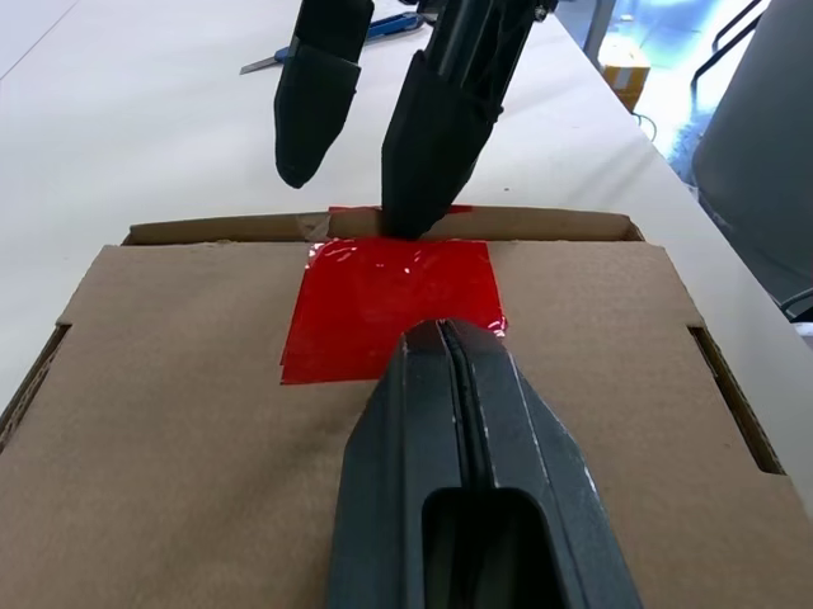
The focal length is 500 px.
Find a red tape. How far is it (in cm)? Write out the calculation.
Position in the image: (369, 288)
Edges: (294, 313), (498, 299)
Apparent size = sqrt((498 - 294)**2 + (313 - 299)**2) = 204 px
Real size ~ 4.7 cm
Depth = focal length * real size / apparent size = 500 * 4.7 / 204 = 11.5 cm
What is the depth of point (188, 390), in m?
0.102
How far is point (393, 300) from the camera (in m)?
0.115
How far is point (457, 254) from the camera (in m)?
0.124
